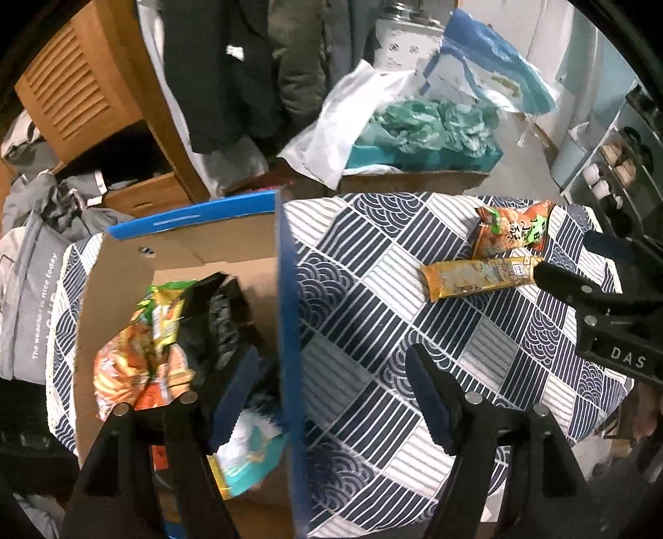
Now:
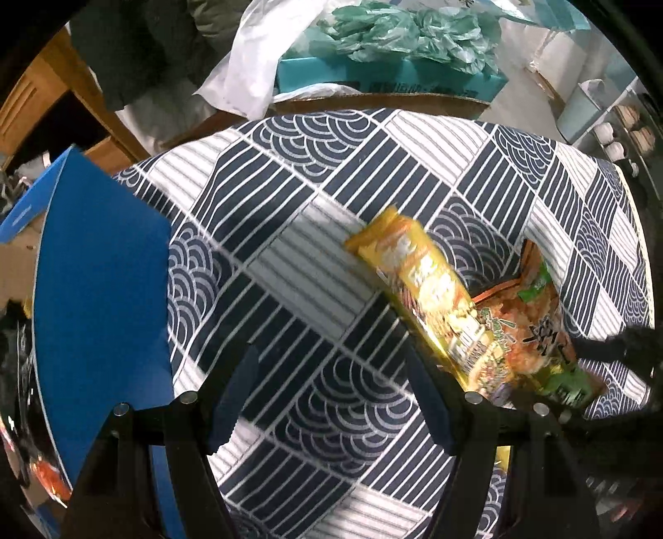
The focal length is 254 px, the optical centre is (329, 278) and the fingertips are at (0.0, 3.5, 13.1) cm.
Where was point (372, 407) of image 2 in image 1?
[429, 361]
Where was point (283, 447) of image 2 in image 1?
[382, 386]
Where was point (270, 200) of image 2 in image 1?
[370, 245]
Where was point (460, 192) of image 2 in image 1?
[469, 243]
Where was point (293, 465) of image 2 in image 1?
[387, 399]
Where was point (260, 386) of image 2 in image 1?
[371, 346]
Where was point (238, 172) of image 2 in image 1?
[350, 227]
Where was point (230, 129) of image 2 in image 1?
[337, 197]
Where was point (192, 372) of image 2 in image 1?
[321, 342]
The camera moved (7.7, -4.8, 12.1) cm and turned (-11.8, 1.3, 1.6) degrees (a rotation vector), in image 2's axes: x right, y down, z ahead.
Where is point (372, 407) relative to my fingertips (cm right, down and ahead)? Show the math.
Same point in image 1: (429, 361)
Lens distortion: large, but it mostly cancels out here
Corrected for the turn = (429, 361) rotated by (11.8, -1.3, -1.6) degrees = (420, 303)
Shift in y = 303 − 407 = -104 px
Pixels from centre = 303 − 278 = 25 px
Depth = (focal length × move down − pixels from centre × move ahead) ÷ shift = (254 × (-4.8) − 25 × 12.1) ÷ (-104) = (-1219.2 − 302.5) ÷ (-104) = -1521.7 ÷ (-104) = 14.6 cm
Right of the camera ≈ 2.7 cm
Down from the camera ≈ 8.2 cm
From the fingertips = (right, down, depth) − fingertips = (2.7, 8.2, 14.6) − (0.0, 3.5, 13.1) = (2.7, 4.7, 1.5) cm
If I closed now, would that point be between the fingertips? no
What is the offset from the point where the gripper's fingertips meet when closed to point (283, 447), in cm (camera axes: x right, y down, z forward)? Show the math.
Same point in image 1: (382, 386)
Lens distortion: too large to triangulate
Depth by eye ≈ 13.0 cm
Right of the camera ≈ -2.9 cm
Down from the camera ≈ 10.4 cm
From the fingertips = (right, down, depth) − fingertips = (-2.9, 10.4, 13.0) − (0.0, 3.5, 13.1) = (-2.9, 6.9, -0.1) cm
If I closed now, would that point be between the fingertips? no
